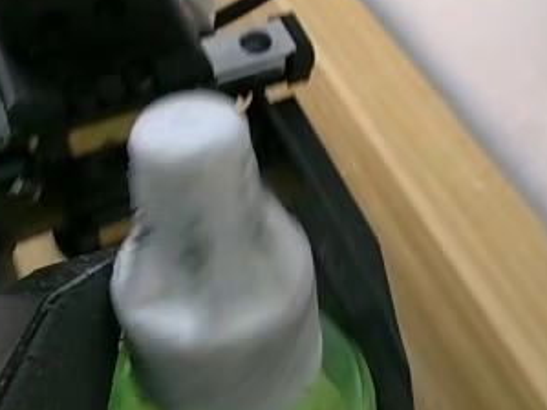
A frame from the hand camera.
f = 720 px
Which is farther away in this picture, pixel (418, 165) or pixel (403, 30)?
pixel (403, 30)
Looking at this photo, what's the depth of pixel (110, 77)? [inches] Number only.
4.9
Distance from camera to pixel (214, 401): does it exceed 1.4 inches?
yes
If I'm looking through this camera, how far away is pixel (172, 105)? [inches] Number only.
3.0
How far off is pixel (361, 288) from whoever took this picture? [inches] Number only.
5.1
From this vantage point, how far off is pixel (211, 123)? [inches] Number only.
2.9
